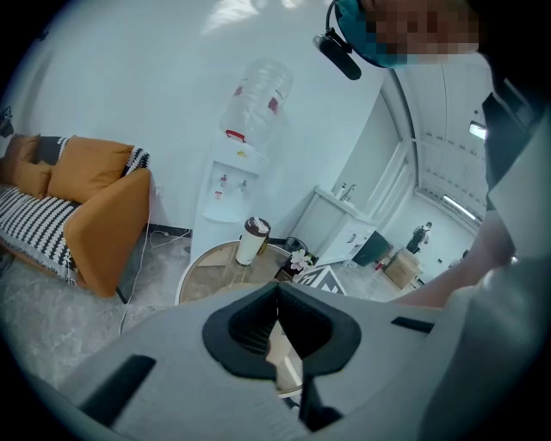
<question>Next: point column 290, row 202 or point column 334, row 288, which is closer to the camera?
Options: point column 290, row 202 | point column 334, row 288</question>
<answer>point column 334, row 288</answer>
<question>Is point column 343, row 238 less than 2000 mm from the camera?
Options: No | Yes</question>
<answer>Yes</answer>
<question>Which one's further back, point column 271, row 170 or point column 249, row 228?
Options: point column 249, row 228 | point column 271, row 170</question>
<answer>point column 271, row 170</answer>
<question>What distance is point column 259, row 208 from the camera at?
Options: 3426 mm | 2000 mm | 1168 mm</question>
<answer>1168 mm</answer>
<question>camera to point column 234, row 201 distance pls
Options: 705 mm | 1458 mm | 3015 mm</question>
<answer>705 mm</answer>
